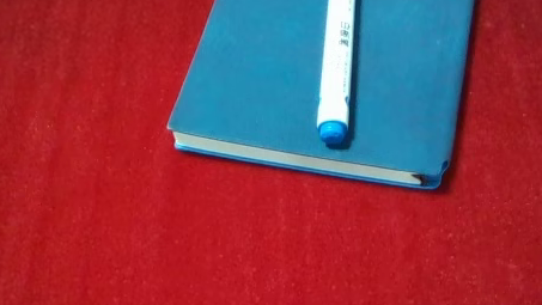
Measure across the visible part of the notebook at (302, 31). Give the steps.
Physical span ≈ 15.4 cm
Opposite edges: (209, 17), (465, 56)
Apparent span = √((465 − 209)² + (56 − 17)²) = 259 px
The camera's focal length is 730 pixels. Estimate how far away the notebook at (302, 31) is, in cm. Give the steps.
Depth = focal length × physical span ÷ apparent span = 730 × 15.4 ÷ 259 = 43.4 cm
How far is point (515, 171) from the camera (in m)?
0.395
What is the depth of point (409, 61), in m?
0.420
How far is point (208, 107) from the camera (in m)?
0.414
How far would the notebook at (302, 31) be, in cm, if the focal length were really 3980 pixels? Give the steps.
Depth = focal length × physical span ÷ apparent span = 3980 × 15.4 ÷ 259 = 236.6 cm
